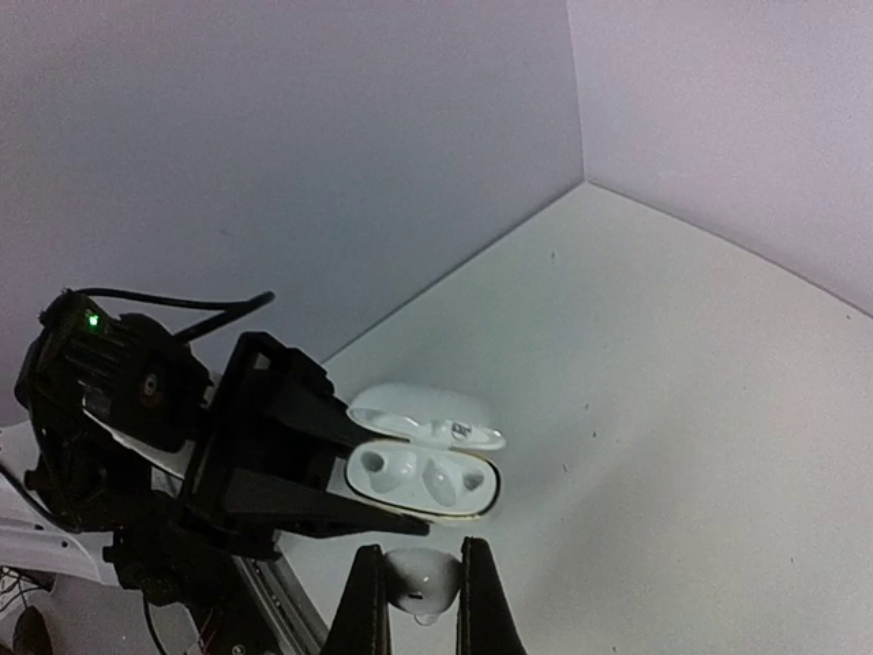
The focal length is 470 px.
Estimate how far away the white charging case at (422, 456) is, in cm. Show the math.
Physical span ≈ 4.1 cm
Opposite edges: (415, 511), (432, 389)
Span in the image = sqrt((432 - 415)^2 + (511 - 389)^2) = 123 px
Distance = focal length * physical span / span in the image = 470 * 4.1 / 123 = 15.7 cm
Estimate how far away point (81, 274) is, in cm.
37.0
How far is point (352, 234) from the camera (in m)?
0.550
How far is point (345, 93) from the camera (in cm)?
45.9
